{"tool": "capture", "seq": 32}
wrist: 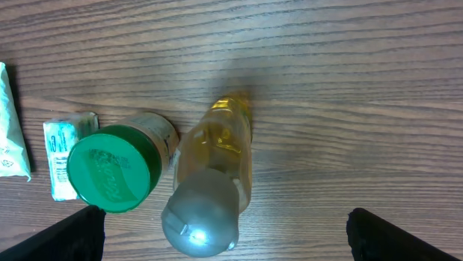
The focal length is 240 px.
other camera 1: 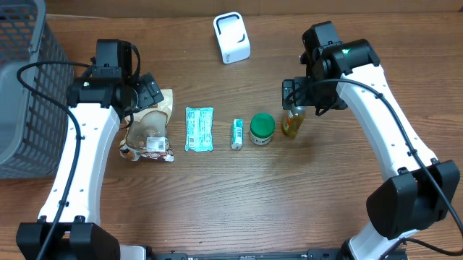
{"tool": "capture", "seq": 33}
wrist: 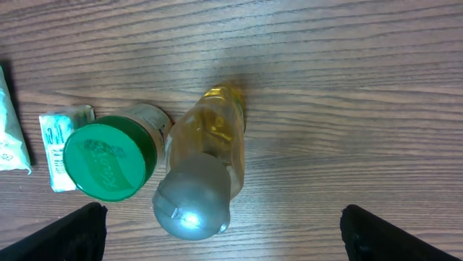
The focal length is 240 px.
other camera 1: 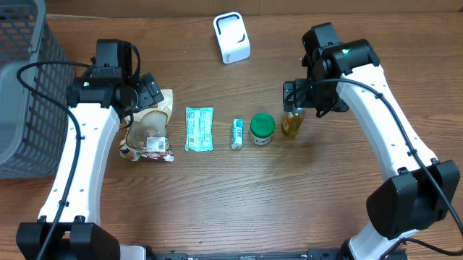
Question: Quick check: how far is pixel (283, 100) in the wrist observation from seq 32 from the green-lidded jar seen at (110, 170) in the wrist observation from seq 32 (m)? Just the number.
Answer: 0.164

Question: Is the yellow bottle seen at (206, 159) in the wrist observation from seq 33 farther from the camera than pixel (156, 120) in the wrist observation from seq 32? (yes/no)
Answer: No

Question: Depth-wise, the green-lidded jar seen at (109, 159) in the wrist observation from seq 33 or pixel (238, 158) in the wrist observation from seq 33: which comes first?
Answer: pixel (238, 158) in the wrist observation from seq 33

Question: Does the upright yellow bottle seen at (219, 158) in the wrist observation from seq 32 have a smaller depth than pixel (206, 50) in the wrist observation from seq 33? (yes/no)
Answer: Yes

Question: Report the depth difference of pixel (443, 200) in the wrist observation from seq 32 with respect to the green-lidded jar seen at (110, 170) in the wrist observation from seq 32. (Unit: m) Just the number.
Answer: 0.074

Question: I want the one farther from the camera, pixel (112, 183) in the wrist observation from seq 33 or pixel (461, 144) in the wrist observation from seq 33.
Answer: pixel (461, 144) in the wrist observation from seq 33

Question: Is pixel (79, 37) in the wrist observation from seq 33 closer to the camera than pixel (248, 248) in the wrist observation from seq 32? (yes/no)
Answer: Yes

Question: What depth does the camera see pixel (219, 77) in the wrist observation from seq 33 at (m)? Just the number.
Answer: 0.236

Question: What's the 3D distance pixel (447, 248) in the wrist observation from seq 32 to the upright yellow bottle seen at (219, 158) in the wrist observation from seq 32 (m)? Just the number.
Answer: 0.311

